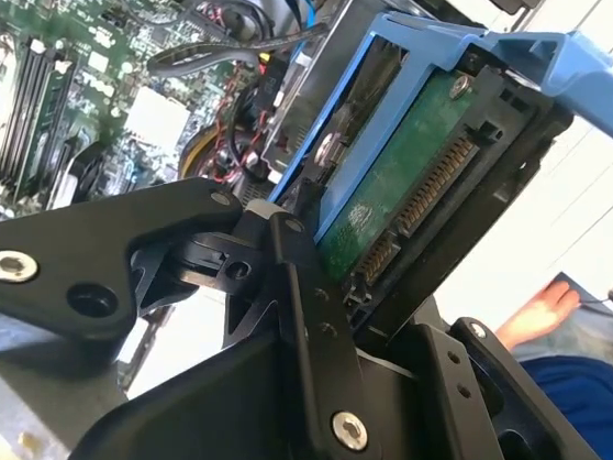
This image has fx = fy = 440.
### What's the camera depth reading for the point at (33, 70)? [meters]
0.360m

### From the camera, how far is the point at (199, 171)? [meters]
0.348m

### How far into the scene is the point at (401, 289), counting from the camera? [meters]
0.105m

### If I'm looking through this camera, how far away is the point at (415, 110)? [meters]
0.111m

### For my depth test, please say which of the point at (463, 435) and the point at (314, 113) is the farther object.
the point at (314, 113)

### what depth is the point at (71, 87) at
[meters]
0.377m

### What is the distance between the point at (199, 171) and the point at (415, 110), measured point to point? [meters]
0.262m

